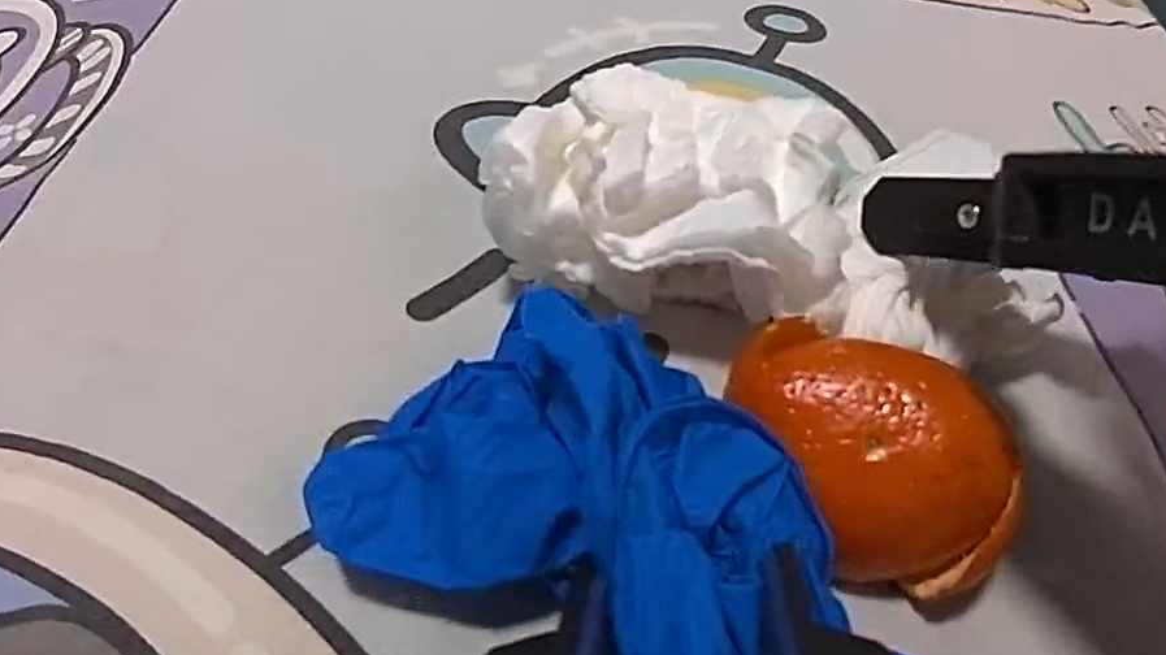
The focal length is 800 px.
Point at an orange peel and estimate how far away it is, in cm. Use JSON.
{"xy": [876, 455], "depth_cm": 14.0}
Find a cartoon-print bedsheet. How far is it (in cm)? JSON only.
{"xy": [70, 280], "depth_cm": 15.5}
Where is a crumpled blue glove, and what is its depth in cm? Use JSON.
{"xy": [590, 488], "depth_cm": 12.3}
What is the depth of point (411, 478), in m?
0.129
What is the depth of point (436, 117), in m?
0.221
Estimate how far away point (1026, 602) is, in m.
0.156
